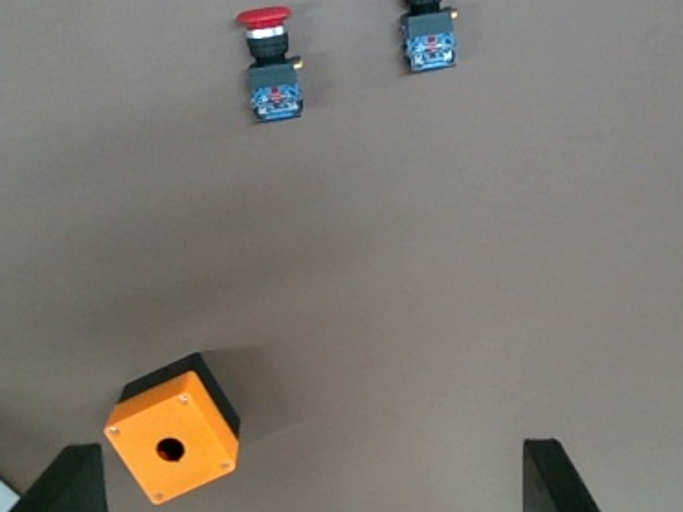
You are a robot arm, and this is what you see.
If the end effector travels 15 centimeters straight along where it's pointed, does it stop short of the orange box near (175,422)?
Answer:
Yes
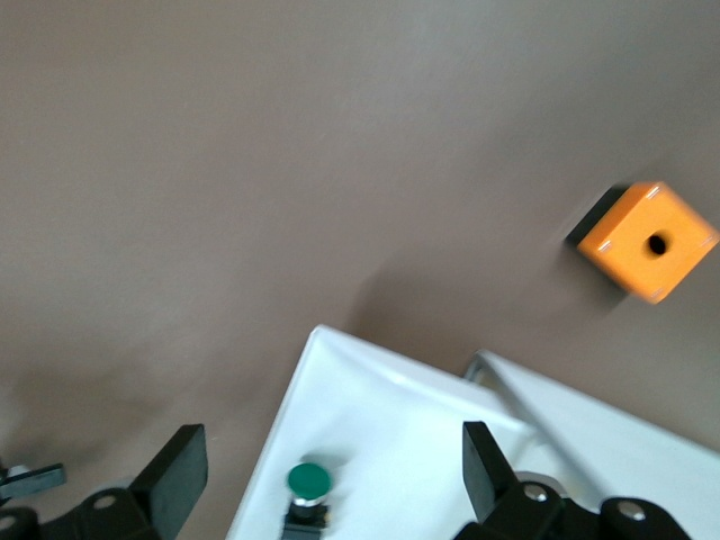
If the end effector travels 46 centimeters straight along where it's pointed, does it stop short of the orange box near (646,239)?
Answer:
No
